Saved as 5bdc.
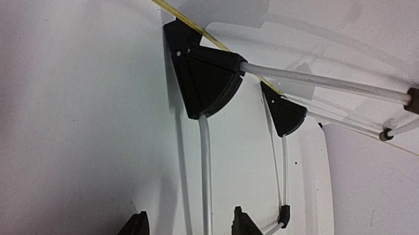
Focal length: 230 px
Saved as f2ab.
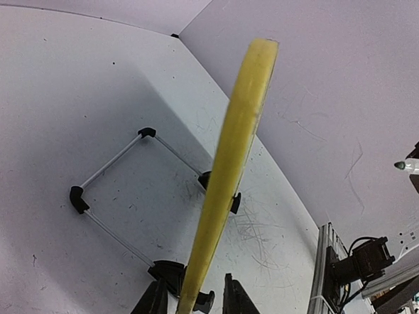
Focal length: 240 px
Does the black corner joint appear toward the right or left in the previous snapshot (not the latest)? Right
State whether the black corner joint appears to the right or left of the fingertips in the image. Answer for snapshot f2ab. Left
